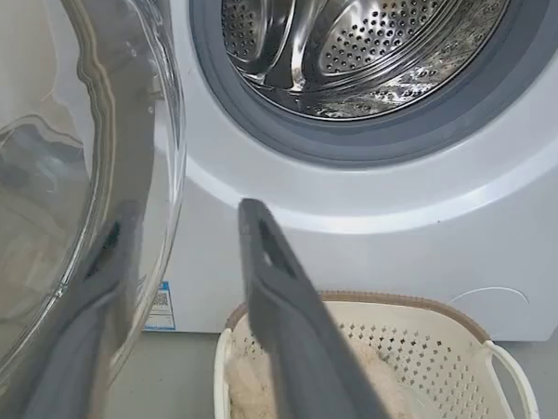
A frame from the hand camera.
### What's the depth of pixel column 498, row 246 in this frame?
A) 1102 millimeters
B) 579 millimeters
B)

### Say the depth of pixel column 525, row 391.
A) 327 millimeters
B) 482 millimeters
B)

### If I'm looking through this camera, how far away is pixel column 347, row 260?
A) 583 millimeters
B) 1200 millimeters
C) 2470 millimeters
A)

